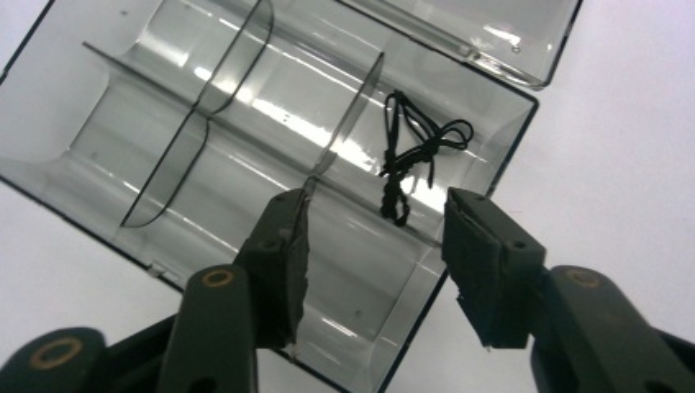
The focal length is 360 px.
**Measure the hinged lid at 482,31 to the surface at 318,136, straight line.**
It comes to 0.093 m.

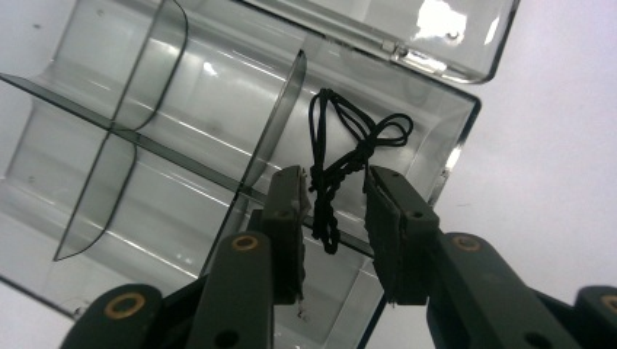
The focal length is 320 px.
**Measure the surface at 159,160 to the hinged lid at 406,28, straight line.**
It comes to 0.127 m.

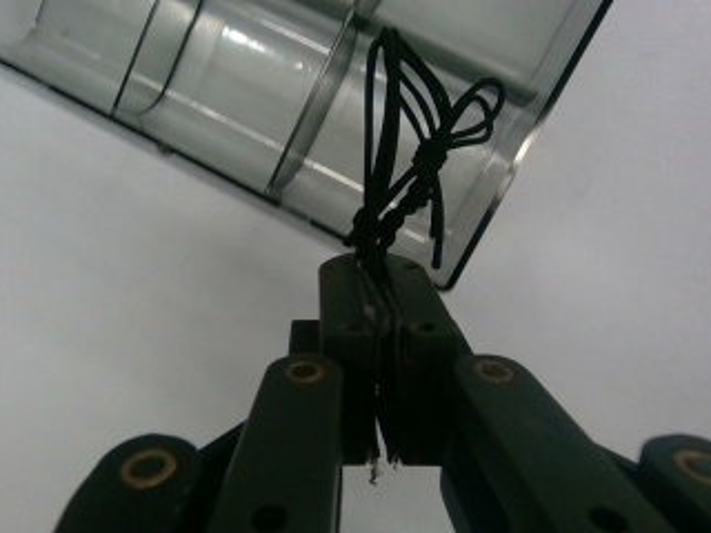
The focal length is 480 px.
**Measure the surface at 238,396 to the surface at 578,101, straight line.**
It comes to 0.163 m.

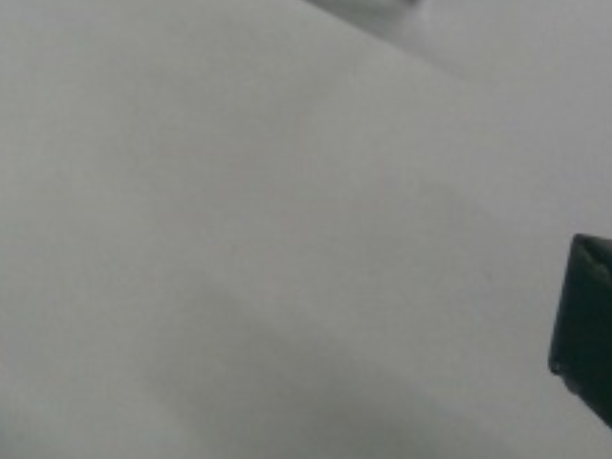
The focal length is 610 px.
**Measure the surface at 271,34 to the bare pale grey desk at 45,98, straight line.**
It comes to 0.068 m.

